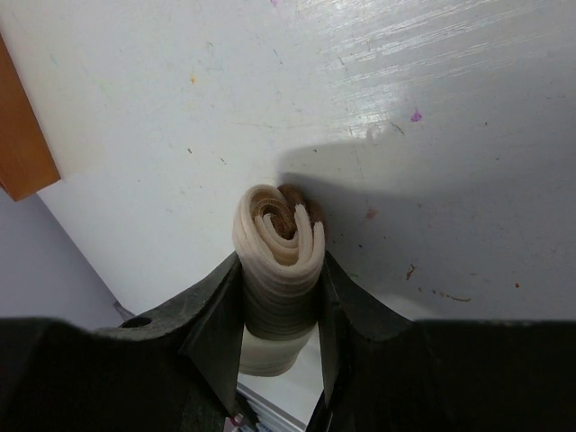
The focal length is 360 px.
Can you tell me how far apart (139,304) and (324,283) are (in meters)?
0.494

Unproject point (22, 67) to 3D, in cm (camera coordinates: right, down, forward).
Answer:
(-21.0, -11.3, 27.0)

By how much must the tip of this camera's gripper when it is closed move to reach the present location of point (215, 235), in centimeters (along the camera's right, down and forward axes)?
(-4.4, -0.5, 7.1)

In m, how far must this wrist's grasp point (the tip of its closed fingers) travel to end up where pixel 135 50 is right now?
0.118

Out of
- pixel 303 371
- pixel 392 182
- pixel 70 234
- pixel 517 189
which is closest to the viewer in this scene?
pixel 517 189

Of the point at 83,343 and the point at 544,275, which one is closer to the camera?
the point at 83,343

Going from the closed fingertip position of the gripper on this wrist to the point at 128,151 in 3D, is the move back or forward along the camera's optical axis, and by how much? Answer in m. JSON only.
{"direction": "forward", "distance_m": 0.084}

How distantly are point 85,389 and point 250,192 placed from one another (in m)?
0.109

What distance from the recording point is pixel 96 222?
0.406 metres

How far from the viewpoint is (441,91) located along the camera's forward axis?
0.292ft

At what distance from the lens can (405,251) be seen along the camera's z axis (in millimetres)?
128

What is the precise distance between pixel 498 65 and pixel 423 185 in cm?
3.9

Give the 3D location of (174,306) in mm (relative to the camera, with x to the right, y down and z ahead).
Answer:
(-29, 22, 86)

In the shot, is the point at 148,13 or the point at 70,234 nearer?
the point at 148,13

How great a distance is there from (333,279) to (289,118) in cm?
5.9

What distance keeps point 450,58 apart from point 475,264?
2.50 inches

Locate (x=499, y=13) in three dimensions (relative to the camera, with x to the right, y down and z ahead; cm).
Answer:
(4.3, -4.2, 7.3)

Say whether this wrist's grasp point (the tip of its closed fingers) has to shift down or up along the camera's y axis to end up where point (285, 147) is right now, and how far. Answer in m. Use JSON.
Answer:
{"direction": "up", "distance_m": 0.044}

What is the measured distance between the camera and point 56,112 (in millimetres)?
281

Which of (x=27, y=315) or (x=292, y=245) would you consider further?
(x=27, y=315)

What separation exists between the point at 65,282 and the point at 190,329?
67.5 cm

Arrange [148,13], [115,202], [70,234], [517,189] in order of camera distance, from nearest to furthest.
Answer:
1. [517,189]
2. [148,13]
3. [115,202]
4. [70,234]

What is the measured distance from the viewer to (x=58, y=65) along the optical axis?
226 mm

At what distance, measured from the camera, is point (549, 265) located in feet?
0.317

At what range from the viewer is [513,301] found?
111 mm

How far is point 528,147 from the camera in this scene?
3.29 inches

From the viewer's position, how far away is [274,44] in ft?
0.371
